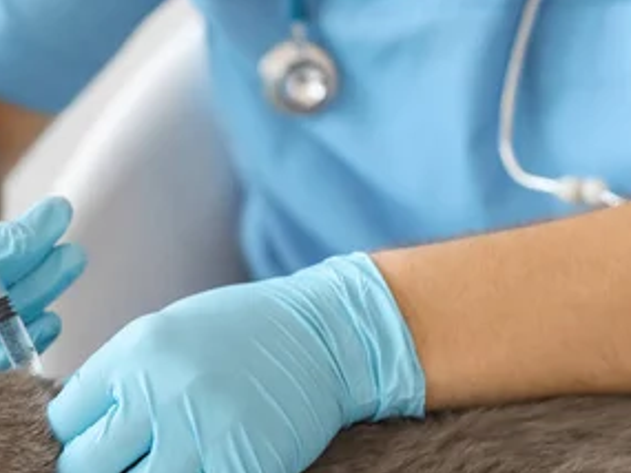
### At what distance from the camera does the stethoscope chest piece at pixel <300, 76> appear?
about 1117mm

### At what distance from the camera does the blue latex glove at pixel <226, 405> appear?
about 921mm

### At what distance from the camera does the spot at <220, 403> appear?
about 921mm

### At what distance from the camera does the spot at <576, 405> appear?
about 943mm

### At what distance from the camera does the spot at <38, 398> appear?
about 945mm

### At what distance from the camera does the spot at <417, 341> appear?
about 963mm

